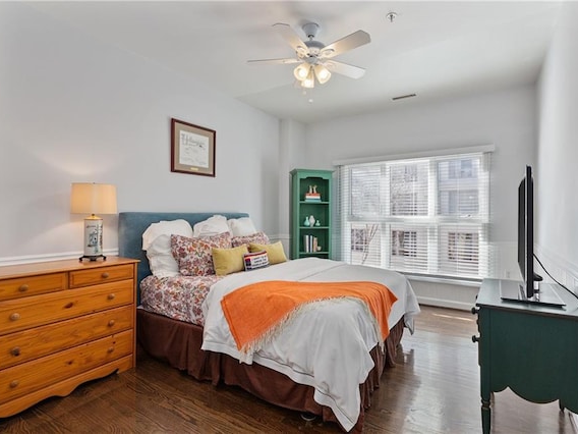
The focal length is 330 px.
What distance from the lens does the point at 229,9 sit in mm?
2483

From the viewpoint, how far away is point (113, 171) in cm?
308

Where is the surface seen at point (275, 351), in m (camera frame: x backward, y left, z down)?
(-2.05, 0.08, 0.84)

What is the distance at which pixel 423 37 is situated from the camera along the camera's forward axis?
280 centimetres

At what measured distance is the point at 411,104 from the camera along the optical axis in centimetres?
453

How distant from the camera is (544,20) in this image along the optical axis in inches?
99.8

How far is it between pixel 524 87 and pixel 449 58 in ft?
4.58

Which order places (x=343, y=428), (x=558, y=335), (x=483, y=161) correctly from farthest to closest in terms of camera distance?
(x=483, y=161) > (x=343, y=428) > (x=558, y=335)

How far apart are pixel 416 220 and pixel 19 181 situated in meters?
4.38

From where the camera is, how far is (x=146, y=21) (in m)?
2.68

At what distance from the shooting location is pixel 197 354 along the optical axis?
2572 millimetres

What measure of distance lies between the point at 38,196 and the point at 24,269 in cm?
66

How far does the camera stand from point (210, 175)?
407 cm

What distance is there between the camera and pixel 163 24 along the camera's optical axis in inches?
107

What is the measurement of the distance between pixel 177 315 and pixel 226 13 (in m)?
2.42

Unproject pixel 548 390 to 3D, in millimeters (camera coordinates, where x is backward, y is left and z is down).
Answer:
(-1498, -1219, 813)

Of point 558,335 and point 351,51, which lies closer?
point 558,335

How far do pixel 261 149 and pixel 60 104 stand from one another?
264 cm

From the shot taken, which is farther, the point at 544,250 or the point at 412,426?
the point at 544,250

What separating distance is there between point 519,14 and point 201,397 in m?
3.69

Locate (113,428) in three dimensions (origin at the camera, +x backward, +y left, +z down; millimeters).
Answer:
(-1975, 1042, 1255)

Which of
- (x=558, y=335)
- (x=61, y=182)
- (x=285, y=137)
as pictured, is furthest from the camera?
(x=285, y=137)
